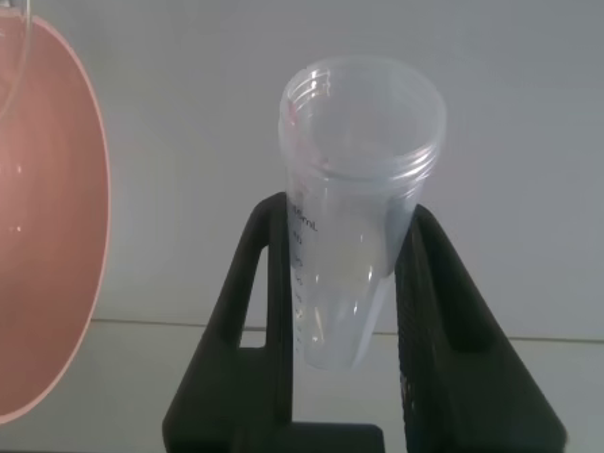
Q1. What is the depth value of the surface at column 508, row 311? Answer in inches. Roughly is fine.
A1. 16 inches

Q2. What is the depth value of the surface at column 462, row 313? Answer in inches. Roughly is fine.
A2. 3 inches

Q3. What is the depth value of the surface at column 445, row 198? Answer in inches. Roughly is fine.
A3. 13 inches

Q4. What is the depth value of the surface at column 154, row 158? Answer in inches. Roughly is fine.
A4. 12 inches

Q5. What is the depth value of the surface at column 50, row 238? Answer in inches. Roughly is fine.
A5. 9 inches

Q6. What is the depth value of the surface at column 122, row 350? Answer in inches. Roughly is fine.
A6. 16 inches

